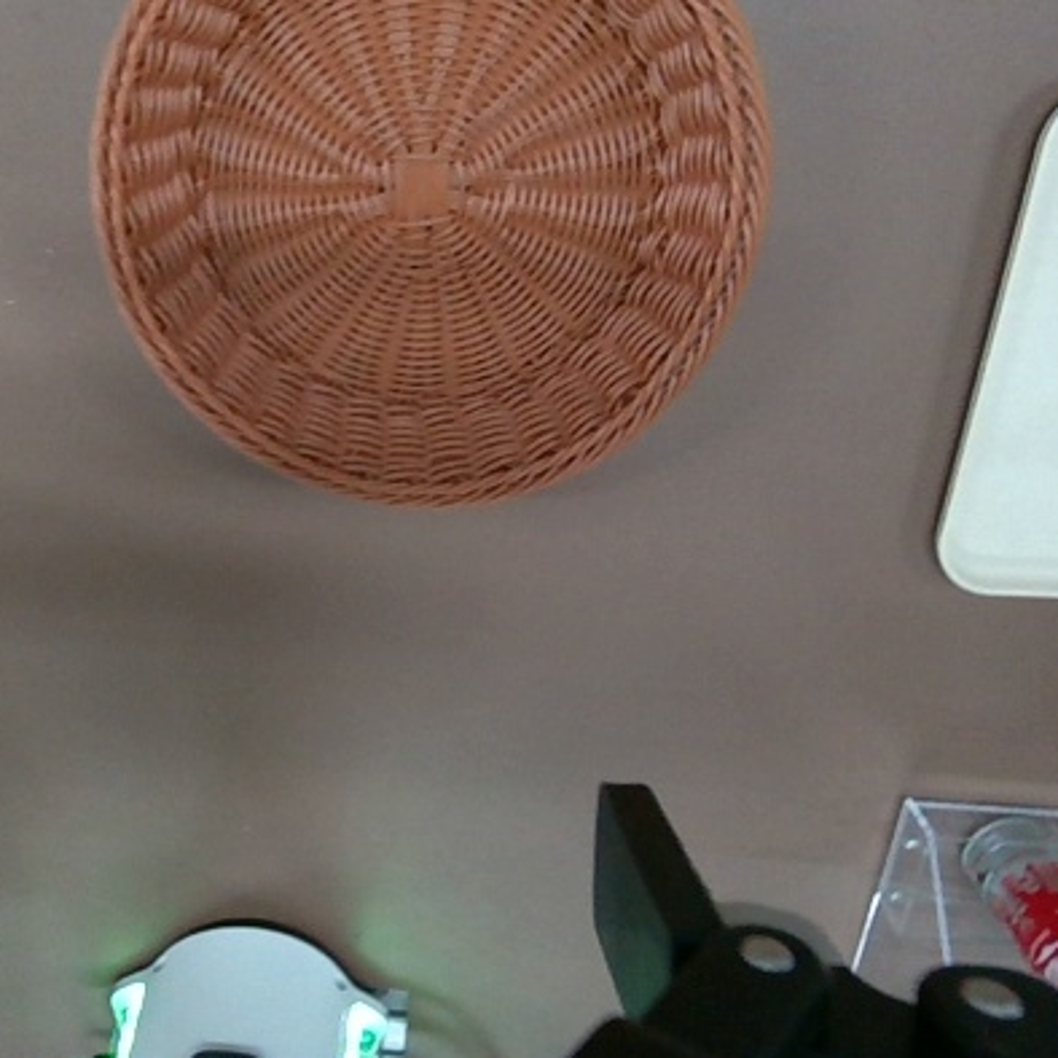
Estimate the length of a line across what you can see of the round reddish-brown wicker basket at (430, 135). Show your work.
True span ≈ 28.6 cm
Opposite edges: (95, 159), (766, 159)
Span in pixels = 766 − 95 = 671 px
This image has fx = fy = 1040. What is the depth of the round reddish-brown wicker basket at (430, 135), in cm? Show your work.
Depth = focal length × true span / span in pixels = 1040 × 28.6 / 671 = 44.3 cm
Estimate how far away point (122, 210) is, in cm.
46.4
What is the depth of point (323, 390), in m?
0.529
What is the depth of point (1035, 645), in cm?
58.1
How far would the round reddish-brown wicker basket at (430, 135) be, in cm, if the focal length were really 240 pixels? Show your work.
Depth = focal length × true span / span in pixels = 240 × 28.6 / 671 = 10.2 cm
